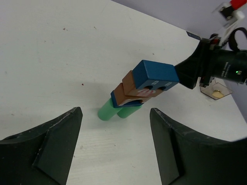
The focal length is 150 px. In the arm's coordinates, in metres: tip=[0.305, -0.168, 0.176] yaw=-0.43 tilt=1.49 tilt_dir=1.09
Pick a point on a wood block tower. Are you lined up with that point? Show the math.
Wood block tower: at (144, 86)
Going straight down, the gripper lands at: (75, 147)
Error right in the image ≈ 0.053 m
Error up in the image ≈ 0.059 m
Image right, in the arm's axes = (cos(yaw), sin(yaw)) = (cos(-0.43), sin(-0.43)) = (0.909, -0.417)
Image up, in the arm's axes = (-sin(yaw), cos(yaw)) = (0.417, 0.909)
Move = error right × image right + error up × image up = 0.053 × (0.909, -0.417) + 0.059 × (0.417, 0.909) = (0.073, 0.032) m
Goal = tip + move = (0.305, -0.168) + (0.073, 0.032) = (0.378, -0.136) m
Distance to move = √(0.073² + 0.032²) = 0.080 m
Lined up (within 0.02 m)? 0.080 ≥ 0.02, so no
